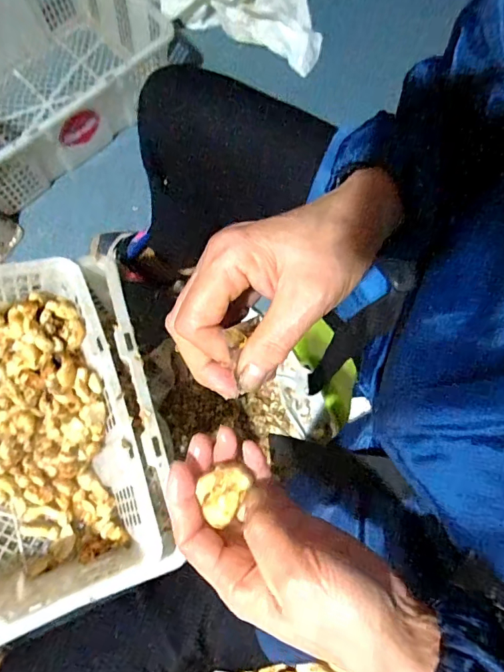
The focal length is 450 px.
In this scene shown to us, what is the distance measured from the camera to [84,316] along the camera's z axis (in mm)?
502

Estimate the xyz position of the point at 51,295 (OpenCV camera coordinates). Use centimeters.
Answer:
(-24.4, -4.9, 52.9)

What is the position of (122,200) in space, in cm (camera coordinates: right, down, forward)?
(-26.2, -27.1, 88.7)

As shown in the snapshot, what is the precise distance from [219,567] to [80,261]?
40.0 centimetres

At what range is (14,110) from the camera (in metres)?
0.894

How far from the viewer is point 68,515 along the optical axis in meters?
0.532

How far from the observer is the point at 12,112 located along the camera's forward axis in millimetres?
893

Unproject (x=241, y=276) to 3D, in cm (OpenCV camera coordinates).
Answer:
(-0.6, -2.8, 21.5)

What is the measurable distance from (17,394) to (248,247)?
1.300ft

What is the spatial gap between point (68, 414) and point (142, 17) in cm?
76.7

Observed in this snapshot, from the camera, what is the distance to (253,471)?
0.882 ft

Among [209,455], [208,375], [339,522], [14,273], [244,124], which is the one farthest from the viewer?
[14,273]

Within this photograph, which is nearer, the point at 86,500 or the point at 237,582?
the point at 237,582

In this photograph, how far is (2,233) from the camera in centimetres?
80.6

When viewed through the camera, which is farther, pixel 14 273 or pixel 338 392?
pixel 338 392

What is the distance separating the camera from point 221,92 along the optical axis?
41.3 centimetres

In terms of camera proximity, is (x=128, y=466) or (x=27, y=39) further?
(x=27, y=39)

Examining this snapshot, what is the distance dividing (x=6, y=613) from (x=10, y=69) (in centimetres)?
102.6

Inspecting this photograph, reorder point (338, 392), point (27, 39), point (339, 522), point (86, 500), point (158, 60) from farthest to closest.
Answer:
point (27, 39) > point (158, 60) > point (338, 392) > point (86, 500) > point (339, 522)

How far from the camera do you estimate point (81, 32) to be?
97.4 centimetres

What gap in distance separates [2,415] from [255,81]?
3.105 ft

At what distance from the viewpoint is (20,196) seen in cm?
83.2

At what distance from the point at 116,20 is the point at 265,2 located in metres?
0.315
